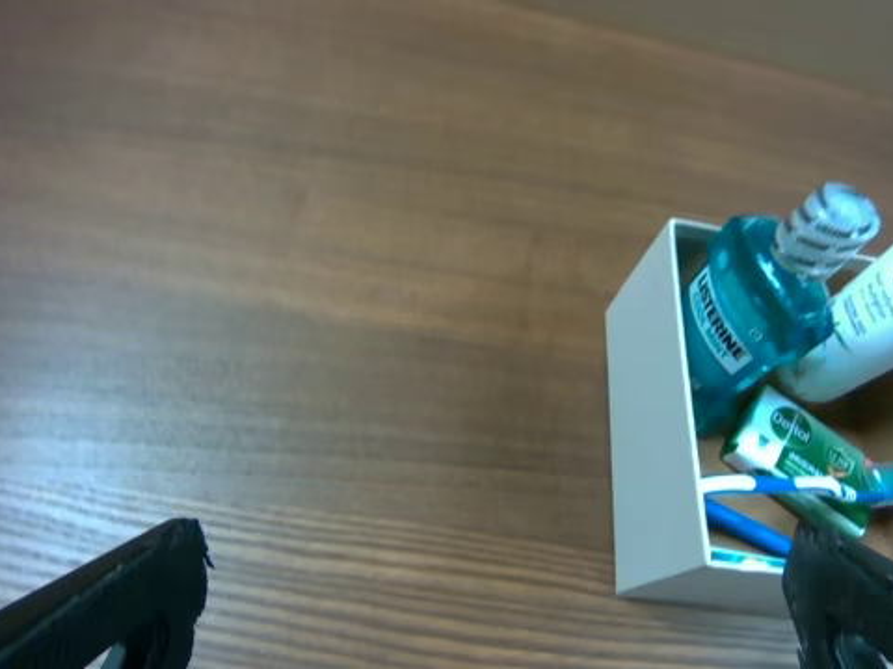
Estimate depth: the small green pack. Give it in millimeters. Use a full sentence.
=> The distance between the lens and the small green pack is 363 millimeters.
Relative to the TCP, is the small green pack off to the right?
=> Yes
How far does the arm still need to advance before the fingertips are even with the blue mouthwash bottle? Give it in millimeters. Use a full sentence.
=> Along where the gripper points, the separation between its tips and the blue mouthwash bottle is 199 millimeters.
Do we move right or left to line up with the blue mouthwash bottle? Use a full sentence.
=> From the hand's current position, the blue mouthwash bottle is to the right.
